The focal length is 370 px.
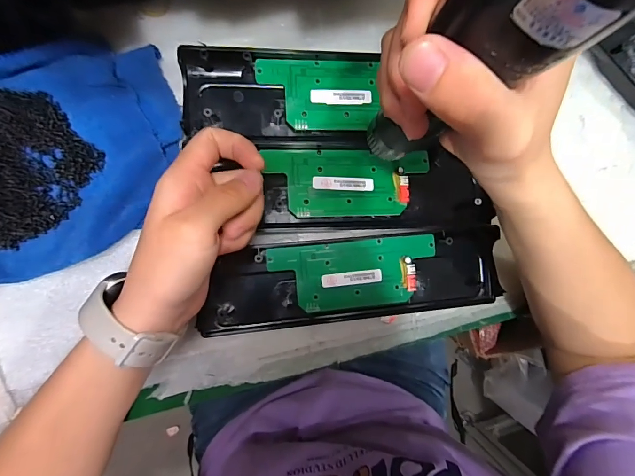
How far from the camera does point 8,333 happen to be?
28.6 centimetres

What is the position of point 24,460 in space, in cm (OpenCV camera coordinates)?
(-17.7, 13.6, 23.5)

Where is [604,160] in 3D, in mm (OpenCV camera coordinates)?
(269, -72, 336)

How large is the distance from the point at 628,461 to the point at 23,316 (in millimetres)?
420

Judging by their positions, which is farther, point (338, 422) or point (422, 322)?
point (338, 422)

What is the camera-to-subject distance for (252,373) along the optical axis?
1.005 feet

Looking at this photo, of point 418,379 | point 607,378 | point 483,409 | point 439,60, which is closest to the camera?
point 439,60

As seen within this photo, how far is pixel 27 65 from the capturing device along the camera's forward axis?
0.886 feet

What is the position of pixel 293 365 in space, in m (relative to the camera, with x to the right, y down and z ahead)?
(-0.020, 0.107, 0.310)

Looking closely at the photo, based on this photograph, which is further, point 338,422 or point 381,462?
point 338,422

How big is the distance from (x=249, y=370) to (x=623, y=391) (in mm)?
273

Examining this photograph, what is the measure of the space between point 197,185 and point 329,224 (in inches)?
4.66

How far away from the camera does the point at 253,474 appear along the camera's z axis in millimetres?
294

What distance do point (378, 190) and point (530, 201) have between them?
129mm

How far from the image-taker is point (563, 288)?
242 millimetres

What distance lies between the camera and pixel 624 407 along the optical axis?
9.13 inches

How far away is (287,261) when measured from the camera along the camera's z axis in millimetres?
295

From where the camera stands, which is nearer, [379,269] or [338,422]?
[379,269]

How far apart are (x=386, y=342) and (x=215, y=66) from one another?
26.3 cm

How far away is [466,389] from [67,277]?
1.159m

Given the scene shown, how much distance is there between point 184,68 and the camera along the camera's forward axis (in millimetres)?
286

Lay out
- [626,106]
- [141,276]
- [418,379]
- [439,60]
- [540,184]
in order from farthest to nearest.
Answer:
[418,379] > [626,106] > [141,276] > [540,184] > [439,60]

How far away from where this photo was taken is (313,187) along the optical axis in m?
0.297
